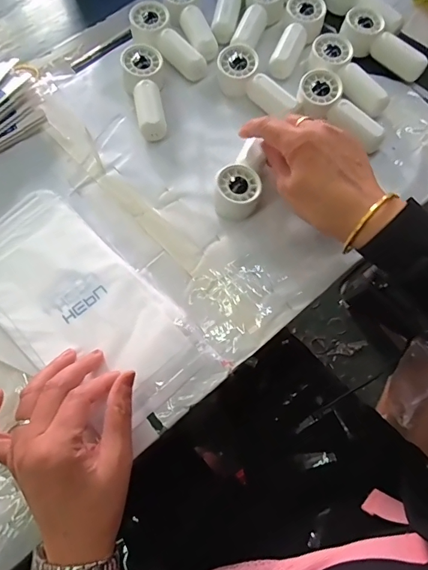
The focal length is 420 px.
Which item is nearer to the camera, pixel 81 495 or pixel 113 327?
pixel 81 495

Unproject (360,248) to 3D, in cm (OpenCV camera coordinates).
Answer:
(12.3, -3.0, 35.0)

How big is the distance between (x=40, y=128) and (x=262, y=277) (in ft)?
0.994

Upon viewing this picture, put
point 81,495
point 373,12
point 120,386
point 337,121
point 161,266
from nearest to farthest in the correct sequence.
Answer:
point 81,495 < point 120,386 < point 161,266 < point 337,121 < point 373,12

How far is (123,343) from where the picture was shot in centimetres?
38.4

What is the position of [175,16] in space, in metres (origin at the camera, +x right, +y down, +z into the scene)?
(-0.047, -0.327, 0.510)

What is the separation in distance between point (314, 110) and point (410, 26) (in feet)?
0.761

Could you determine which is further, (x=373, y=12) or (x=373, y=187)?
(x=373, y=12)

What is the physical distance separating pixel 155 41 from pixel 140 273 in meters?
0.287

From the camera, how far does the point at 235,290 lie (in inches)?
16.16

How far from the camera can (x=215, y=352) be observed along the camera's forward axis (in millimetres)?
386

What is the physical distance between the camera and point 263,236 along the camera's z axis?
0.427 metres

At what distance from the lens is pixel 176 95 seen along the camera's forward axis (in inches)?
19.29

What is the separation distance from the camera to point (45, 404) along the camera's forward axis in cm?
32.1

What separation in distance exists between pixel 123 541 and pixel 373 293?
37.7 cm

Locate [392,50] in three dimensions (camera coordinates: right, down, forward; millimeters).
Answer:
(212, -277, 496)

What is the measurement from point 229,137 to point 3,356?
1.053ft

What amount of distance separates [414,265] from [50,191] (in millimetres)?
361

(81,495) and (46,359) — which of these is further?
(46,359)

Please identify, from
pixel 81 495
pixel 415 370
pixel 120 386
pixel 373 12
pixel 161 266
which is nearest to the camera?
pixel 81 495

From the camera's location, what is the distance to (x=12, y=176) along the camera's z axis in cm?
45.2

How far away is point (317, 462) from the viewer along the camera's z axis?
469 mm

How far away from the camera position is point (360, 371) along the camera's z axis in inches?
43.03
